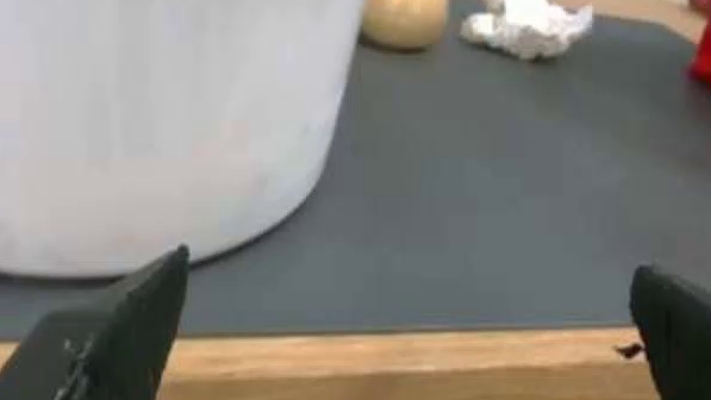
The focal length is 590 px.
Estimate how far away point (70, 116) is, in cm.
14.5
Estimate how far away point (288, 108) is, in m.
0.182
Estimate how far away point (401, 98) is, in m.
0.329
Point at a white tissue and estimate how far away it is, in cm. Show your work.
Pixel: (524, 24)
Edges: (486, 4), (581, 36)
Span in the image = sqrt((581 - 486)**2 + (36 - 4)**2) = 100 px
Actual span ~ 7.2 cm
Distance from the camera = focal length * actual span / span in the image = 590 * 7.2 / 100 = 42.5 cm
